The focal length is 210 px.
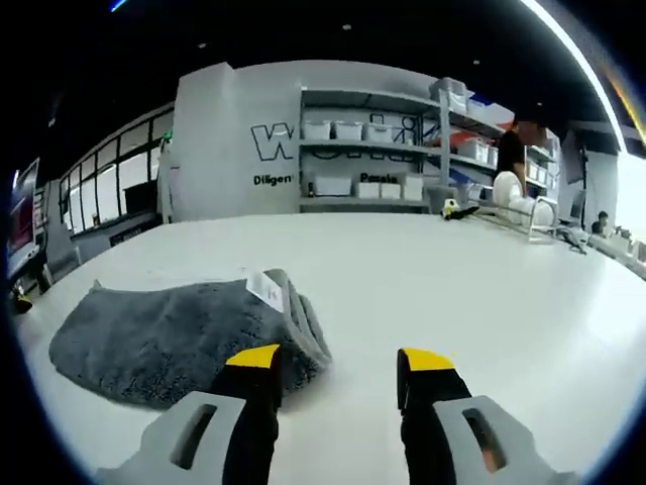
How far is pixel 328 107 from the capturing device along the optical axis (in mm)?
2118

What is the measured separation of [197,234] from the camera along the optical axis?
1.976 feet

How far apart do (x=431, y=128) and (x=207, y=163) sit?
287.6 cm

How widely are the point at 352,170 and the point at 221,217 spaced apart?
5.541 feet

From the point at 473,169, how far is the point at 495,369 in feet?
10.84

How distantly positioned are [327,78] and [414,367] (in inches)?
116.09

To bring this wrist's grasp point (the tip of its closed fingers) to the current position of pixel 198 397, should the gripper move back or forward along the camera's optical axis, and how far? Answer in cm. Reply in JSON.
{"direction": "back", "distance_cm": 7.4}

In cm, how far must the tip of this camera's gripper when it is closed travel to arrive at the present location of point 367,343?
7.5

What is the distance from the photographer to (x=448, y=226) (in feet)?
2.26

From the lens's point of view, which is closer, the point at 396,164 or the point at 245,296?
the point at 245,296

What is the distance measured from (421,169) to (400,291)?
2607 millimetres

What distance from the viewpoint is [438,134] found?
228.6 centimetres

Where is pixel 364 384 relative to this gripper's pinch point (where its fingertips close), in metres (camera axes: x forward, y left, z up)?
(0.018, -0.013, -0.049)

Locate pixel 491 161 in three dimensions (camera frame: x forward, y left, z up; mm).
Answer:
(1919, -1932, 1126)

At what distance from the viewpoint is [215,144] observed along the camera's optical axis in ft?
6.69

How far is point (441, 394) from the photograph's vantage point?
2.35 inches

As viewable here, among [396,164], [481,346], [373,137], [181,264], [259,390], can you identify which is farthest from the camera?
[396,164]

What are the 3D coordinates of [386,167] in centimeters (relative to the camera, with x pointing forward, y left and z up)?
(243.2, -64.5, 105.4)

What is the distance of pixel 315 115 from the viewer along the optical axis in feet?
7.04

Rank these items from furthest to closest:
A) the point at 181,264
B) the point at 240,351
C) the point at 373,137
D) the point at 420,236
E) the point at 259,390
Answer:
the point at 373,137 > the point at 420,236 > the point at 181,264 > the point at 240,351 > the point at 259,390

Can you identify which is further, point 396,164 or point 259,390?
point 396,164

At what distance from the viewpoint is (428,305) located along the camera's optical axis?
0.25m

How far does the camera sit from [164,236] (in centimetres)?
59.0

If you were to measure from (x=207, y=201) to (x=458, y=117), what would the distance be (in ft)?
10.45

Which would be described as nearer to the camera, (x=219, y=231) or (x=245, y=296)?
(x=245, y=296)

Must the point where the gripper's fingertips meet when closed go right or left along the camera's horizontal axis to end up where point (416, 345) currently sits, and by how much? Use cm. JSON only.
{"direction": "right", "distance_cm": 6.9}

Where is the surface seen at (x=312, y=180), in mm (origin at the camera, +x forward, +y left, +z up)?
(2173, 226, 769)
